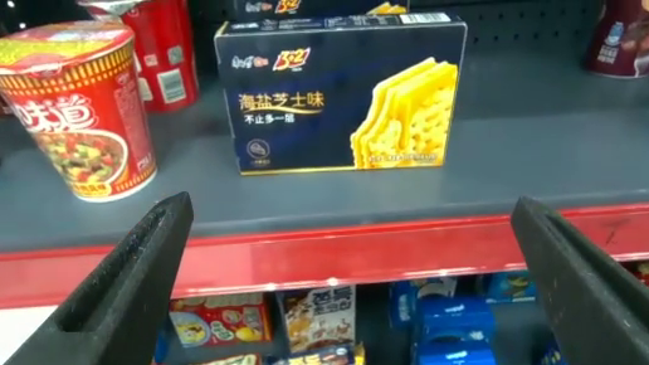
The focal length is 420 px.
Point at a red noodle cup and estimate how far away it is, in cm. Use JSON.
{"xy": [68, 107], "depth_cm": 25.5}
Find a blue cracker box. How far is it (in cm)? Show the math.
Location: (337, 93)
Endpoints: (224, 97), (457, 87)
Apparent span = sqrt((457 - 224)^2 + (97 - 87)^2) = 233 px
Physical span: about 15.9 cm
Depth = focal length * physical span / apparent span = 420 * 15.9 / 233 = 28.7 cm
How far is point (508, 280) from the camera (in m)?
0.683
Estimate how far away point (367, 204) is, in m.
0.292
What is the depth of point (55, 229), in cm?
28.6
